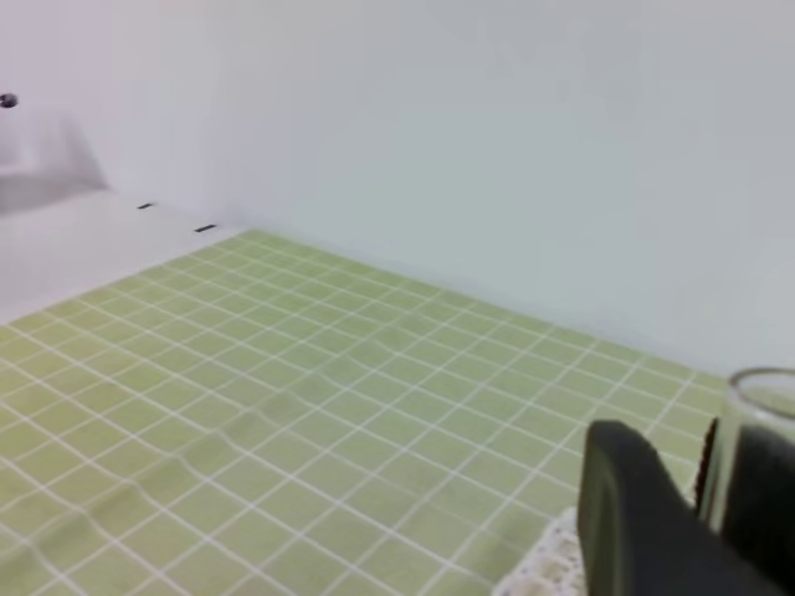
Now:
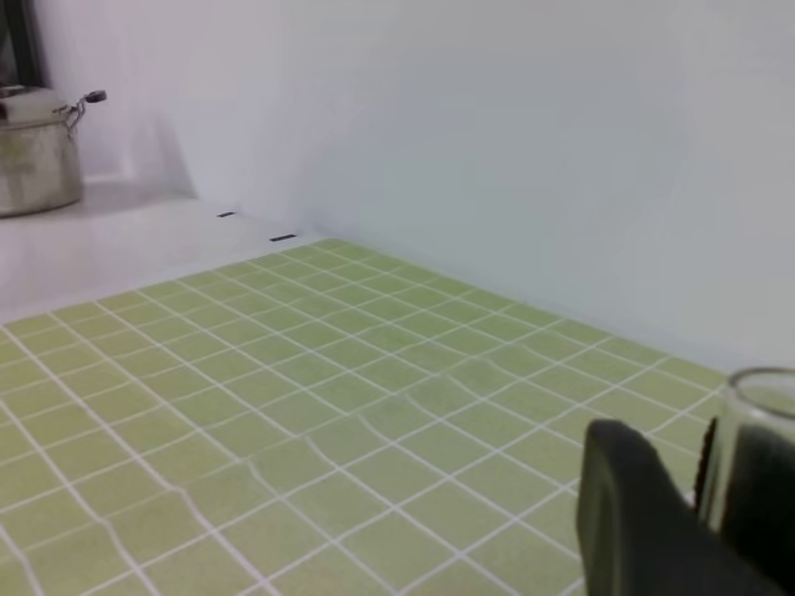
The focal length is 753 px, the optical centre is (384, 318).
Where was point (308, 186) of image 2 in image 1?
[226, 186]
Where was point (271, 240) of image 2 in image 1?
[196, 231]
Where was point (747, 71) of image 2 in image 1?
[558, 132]
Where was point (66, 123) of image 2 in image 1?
out of view
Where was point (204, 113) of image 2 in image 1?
[116, 117]
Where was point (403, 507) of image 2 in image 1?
[366, 428]
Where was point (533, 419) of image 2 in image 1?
[436, 365]
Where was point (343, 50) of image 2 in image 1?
[257, 81]
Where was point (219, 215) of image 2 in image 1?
[137, 207]
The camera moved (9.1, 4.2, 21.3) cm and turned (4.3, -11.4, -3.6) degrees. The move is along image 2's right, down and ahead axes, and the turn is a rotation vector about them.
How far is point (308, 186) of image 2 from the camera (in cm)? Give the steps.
Same point in image 1: (226, 186)
Lens distortion: small
Corrected for the turn = (226, 186) rotated by (-4.3, 11.4, 3.6) degrees = (385, 241)
Shift in x = 385 - 308 = 77 px
Pixels from centre = 385 - 384 = 1 px
Depth = (focal length * move right - pixels from centre * move ahead) / shift = (753 * 9.1 - 1 * 21.3) / 77 = (6852.3 - 21.3) / 77 = 6831 / 77 = 88.7 cm
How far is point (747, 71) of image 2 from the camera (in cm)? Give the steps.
Same point in image 1: (558, 132)
Lens distortion: small
Corrected for the turn = (558, 132) rotated by (-4.3, 11.4, 3.6) degrees = (732, 197)
Shift in y = 197 - 71 = 126 px
Pixels from centre = 197 - 318 = -121 px
Depth = (focal length * move down - pixels from centre * move ahead) / shift = (753 * 4.2 - (-121) * 21.3) / 126 = (3162.6 - (-2577.3)) / 126 = 5739.9 / 126 = 45.6 cm
